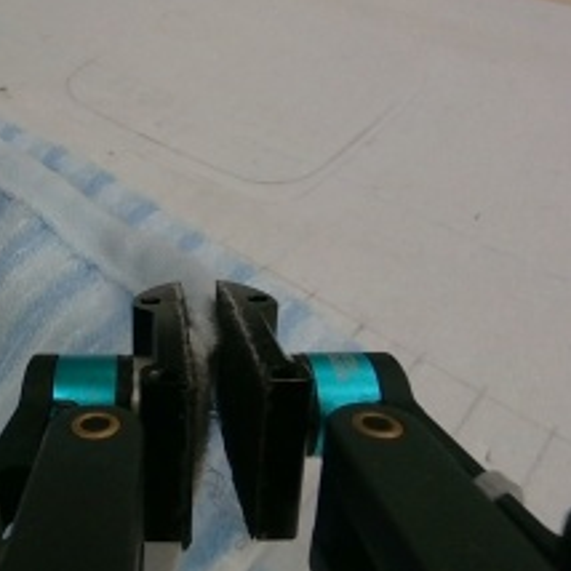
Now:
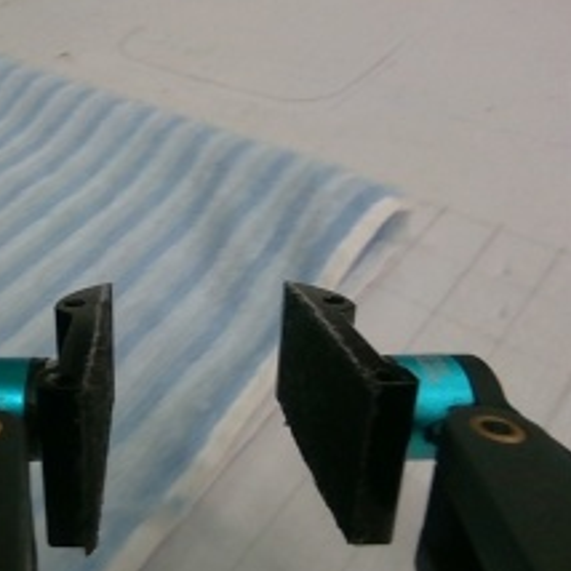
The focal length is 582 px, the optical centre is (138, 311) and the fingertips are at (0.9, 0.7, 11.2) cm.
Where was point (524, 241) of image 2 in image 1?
[510, 414]
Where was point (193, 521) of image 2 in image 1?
out of view
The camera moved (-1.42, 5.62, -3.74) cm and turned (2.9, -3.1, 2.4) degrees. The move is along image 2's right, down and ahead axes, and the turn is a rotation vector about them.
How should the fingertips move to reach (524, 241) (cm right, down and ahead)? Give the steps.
Same point in image 1: (510, 414)
Lens distortion: small
Corrected for the turn = (510, 414) rotated by (-2.9, 3.1, -2.4) degrees = (565, 432)
Shift in y = 432 - 241 = 191 px
Pixels from centre = 432 - 311 = 121 px
Depth = (focal length * move down - pixels from centre * move ahead) / shift = (582 * 5.62 - 121 * (-3.74)) / 191 = (3270.84 - (-452.54)) / 191 = 3723.38 / 191 = 19.5 cm
Right of the camera ~ 13.1 cm
Down from the camera ~ -2.4 cm
From the fingertips = (right, down, depth) - fingertips = (13.1, -2.4, 19.5) - (0.9, 0.7, 11.2) = (12.2, -3.1, 8.3) cm
Between the fingers? no
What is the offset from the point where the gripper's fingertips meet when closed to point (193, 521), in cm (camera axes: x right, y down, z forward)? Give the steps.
Same point in image 1: out of view, so can't triangulate
Depth ~ 14.6 cm
Right of the camera = (x - centre x) * depth / focal length = (193 - 138) * 14.6 / 582 = 1.4 cm
Down from the camera = (y - centre y) * depth / focal length = (521 - 311) * 14.6 / 582 = 5.3 cm
From the fingertips = (right, down, depth) - fingertips = (1.4, 5.3, 14.6) - (0.9, 0.7, 11.2) = (0.5, 4.6, 3.4) cm
Between the fingers? no
